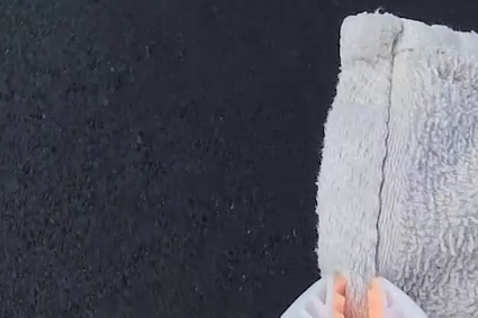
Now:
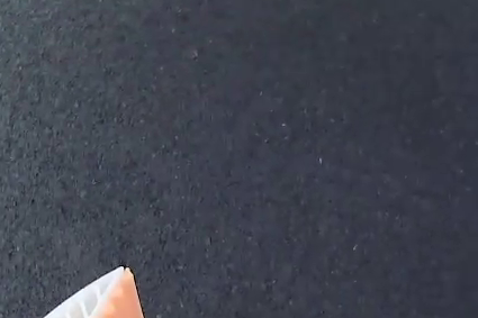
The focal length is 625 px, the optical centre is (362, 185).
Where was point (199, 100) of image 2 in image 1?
[151, 216]
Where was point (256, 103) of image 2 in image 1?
[230, 222]
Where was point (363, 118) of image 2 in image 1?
hidden
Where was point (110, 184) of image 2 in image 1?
out of view
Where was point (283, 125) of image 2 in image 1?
[269, 255]
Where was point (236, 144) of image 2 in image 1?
[207, 284]
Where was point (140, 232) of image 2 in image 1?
out of view
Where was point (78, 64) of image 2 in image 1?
out of view
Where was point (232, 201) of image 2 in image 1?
out of view
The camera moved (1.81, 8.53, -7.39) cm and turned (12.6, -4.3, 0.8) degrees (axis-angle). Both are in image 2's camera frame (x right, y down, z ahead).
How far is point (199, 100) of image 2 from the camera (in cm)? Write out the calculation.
Same point in image 1: (151, 216)
Lens distortion: too large to triangulate
Depth ≈ 25.1 cm
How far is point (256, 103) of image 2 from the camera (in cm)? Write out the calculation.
Same point in image 1: (230, 222)
Lens distortion: small
Without the rotation = (230, 222) rotated by (-12.6, 4.3, -0.8) degrees = (276, 364)
Disparity in y = 364 - 103 = 261 px
Pixels from centre = 364 - 185 = 179 px
Depth = (focal length × move down - pixels from centre × move ahead) / disparity = (625 × 8.53 - 179 × (-7.39)) / 261 = (5331.25 - (-1322.81)) / 261 = 6654.06 / 261 = 25.5 cm
